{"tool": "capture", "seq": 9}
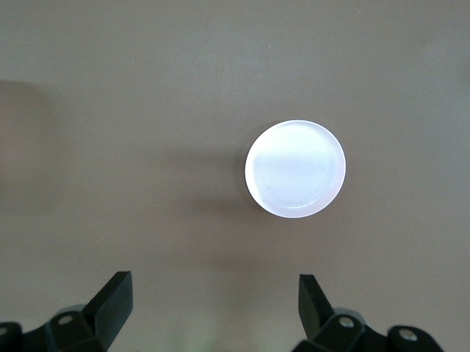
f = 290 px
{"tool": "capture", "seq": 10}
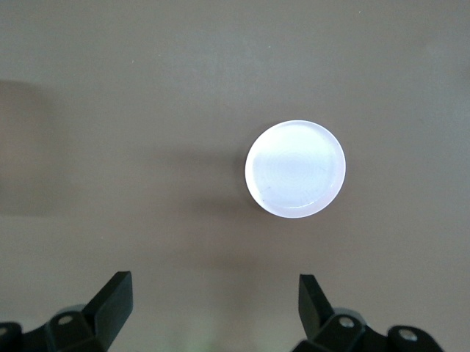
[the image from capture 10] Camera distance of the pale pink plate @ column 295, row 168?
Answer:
About 53.5 centimetres from the camera.
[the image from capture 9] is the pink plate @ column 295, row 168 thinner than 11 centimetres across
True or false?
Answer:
False
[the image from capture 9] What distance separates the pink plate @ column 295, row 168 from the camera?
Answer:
Depth: 53.5 centimetres.
